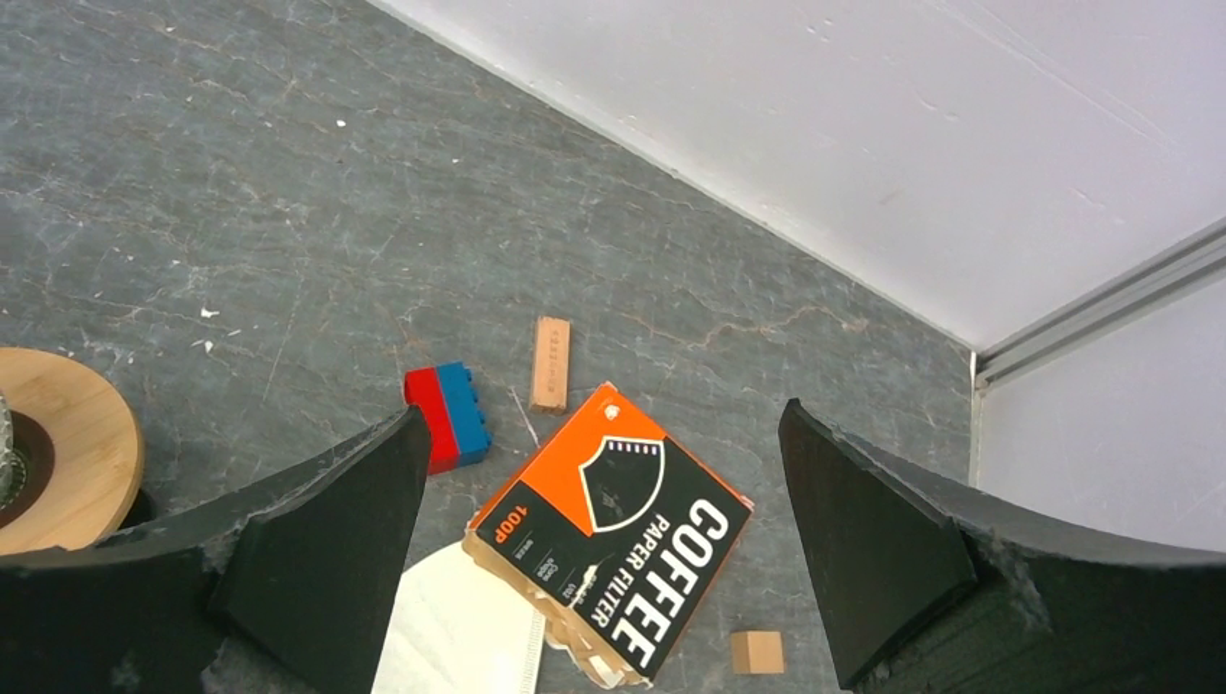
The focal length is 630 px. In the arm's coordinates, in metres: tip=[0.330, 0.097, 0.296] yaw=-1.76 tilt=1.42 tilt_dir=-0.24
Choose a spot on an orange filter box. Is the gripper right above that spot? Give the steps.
Orange filter box: pixel (606, 531)
Where the gripper would land: (464, 595)
Error right in the image ≈ 0.075 m
Error up in the image ≈ 0.035 m
Image right, in the arm's axes = (cos(yaw), sin(yaw)) = (cos(-1.76), sin(-1.76)) = (-0.188, -0.982)
Image up, in the arm's axes = (-sin(yaw), cos(yaw)) = (0.982, -0.188)
Move = error right × image right + error up × image up = 0.075 × (-0.188, -0.982) + 0.035 × (0.982, -0.188) = (0.020, -0.080) m
Target = tip + move = (0.330, 0.097) + (0.020, -0.080) = (0.350, 0.017) m
Length of the move = √(0.020² + (-0.080)²) = 0.082 m
Lined up (within 0.02 m)? 0.082 ≥ 0.02, so no
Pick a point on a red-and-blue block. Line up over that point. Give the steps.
Red-and-blue block: pixel (440, 391)
Where the gripper would land: (464, 595)
Error right in the image ≈ -0.033 m
Error up in the image ≈ 0.122 m
Image right, in the arm's axes = (cos(yaw), sin(yaw)) = (cos(-1.76), sin(-1.76)) = (-0.188, -0.982)
Image up, in the arm's axes = (-sin(yaw), cos(yaw)) = (0.982, -0.188)
Move = error right × image right + error up × image up = -0.033 × (-0.188, -0.982) + 0.122 × (0.982, -0.188) = (0.126, 0.009) m
Target = tip + move = (0.330, 0.097) + (0.126, 0.009) = (0.456, 0.106) m
Length of the move = √(0.126² + 0.009²) = 0.126 m
Lined up before the move (within 0.02 m)? 0.126 ≥ 0.02, so no
